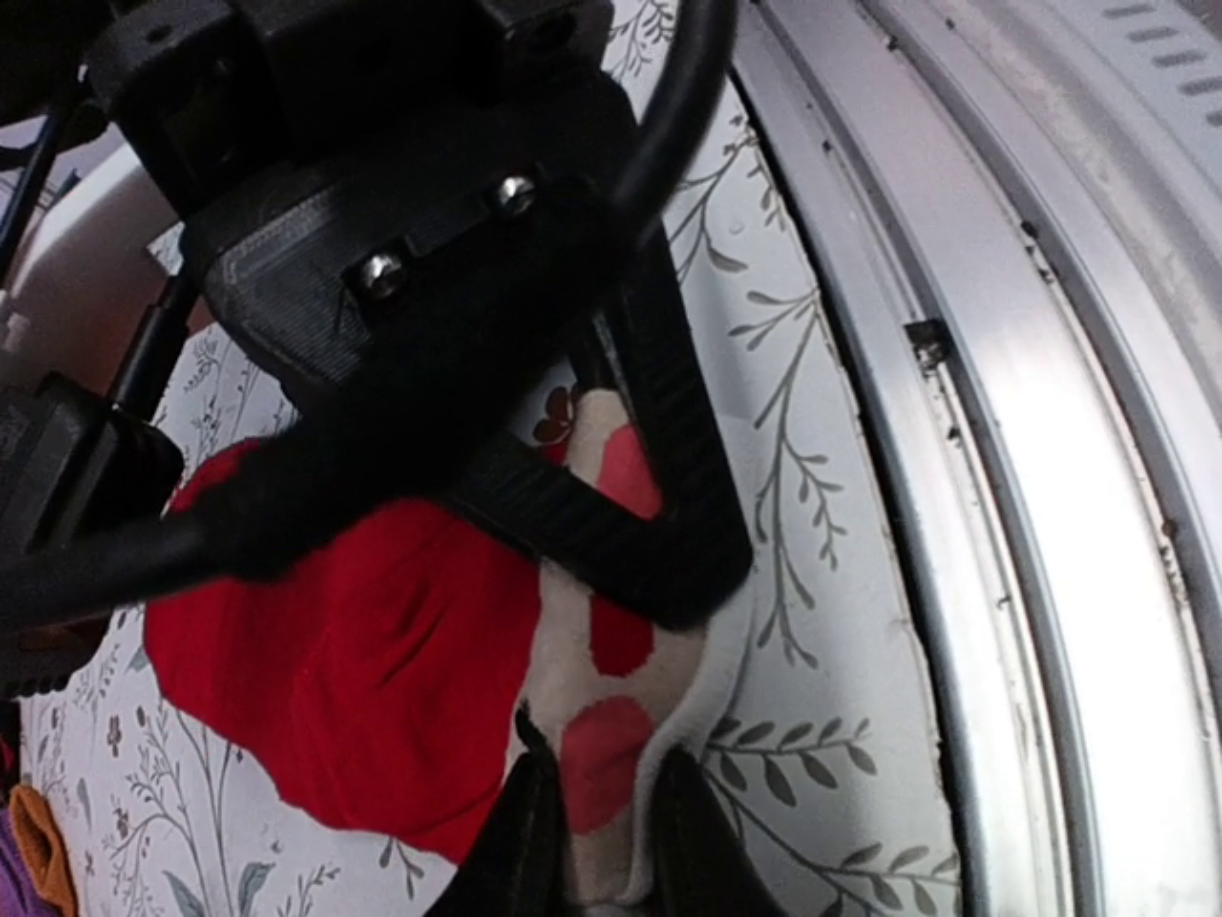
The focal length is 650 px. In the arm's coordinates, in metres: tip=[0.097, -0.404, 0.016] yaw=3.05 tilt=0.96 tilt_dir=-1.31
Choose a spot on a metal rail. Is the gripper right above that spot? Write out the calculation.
Metal rail: pixel (993, 497)
Spot straight below the gripper: (637, 774)
Offset right in the image ≈ 0.065 m
Offset up in the image ≈ 0.040 m
Image right, in the arm's axes = (cos(yaw), sin(yaw)) = (cos(3.05), sin(3.05)) = (-0.996, 0.091)
Image up, in the arm's axes = (-sin(yaw), cos(yaw)) = (-0.091, -0.996)
Move = offset right · image right + offset up · image up = 0.065 · (-0.996, 0.091) + 0.040 · (-0.091, -0.996) = (-0.068, -0.034) m
New position = tip + move = (0.097, -0.404) + (-0.068, -0.034) = (0.029, -0.438) m
Length of the move = √((-0.068)² + (-0.034)²) = 0.076 m
Lined up (within 0.02 m)? 0.076 ≥ 0.02, so no
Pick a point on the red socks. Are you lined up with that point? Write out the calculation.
Red socks: pixel (363, 669)
Spot straight below the gripper: (637, 774)
Offset right in the image ≈ -0.059 m
Offset up in the image ≈ 0.019 m
Image right, in the arm's axes = (cos(yaw), sin(yaw)) = (cos(3.05), sin(3.05)) = (-0.996, 0.091)
Image up, in the arm's axes = (-sin(yaw), cos(yaw)) = (-0.091, -0.996)
Move = offset right · image right + offset up · image up = -0.059 · (-0.996, 0.091) + 0.019 · (-0.091, -0.996) = (0.057, -0.024) m
New position = tip + move = (0.097, -0.404) + (0.057, -0.024) = (0.154, -0.428) m
Length of the move = √(0.057² + (-0.024)²) = 0.062 m
Lined up (within 0.02 m)? 0.062 ≥ 0.02, so no
